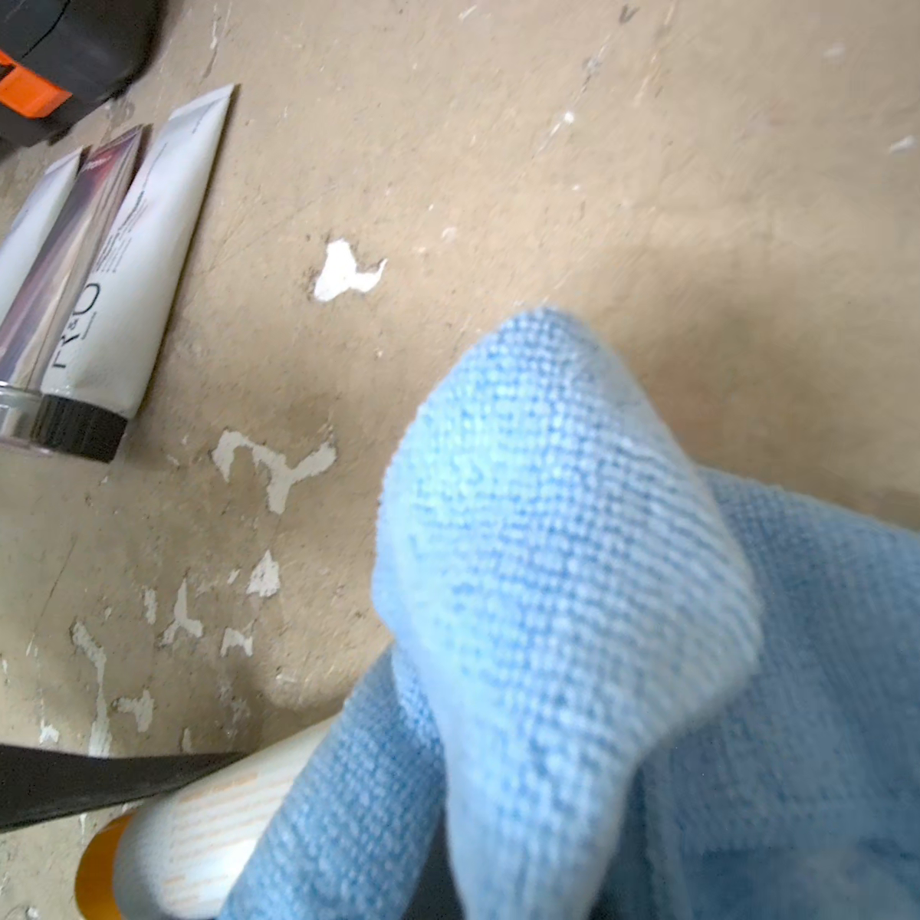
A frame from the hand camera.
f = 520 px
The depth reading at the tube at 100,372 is twenty centimetres.
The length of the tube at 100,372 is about sixteen centimetres.
